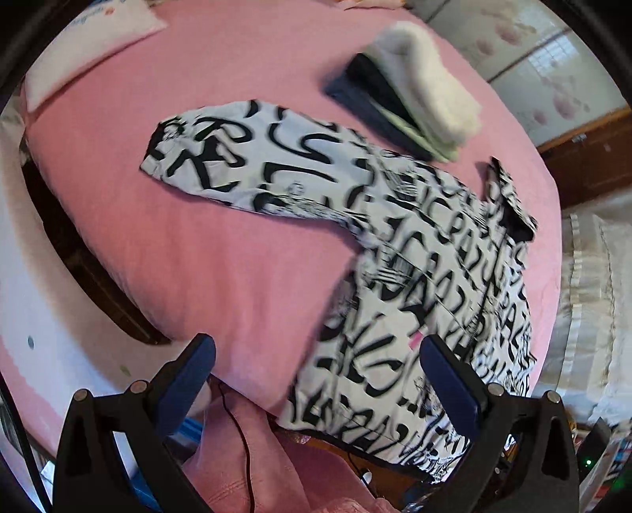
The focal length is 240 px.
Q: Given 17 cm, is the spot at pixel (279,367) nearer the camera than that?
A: No
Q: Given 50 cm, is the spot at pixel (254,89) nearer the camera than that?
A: Yes
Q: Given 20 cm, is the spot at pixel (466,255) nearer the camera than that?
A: No
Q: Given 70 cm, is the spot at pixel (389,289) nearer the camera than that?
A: Yes
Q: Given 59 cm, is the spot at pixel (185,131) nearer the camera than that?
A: Yes
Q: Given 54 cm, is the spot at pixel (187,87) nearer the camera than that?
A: Yes
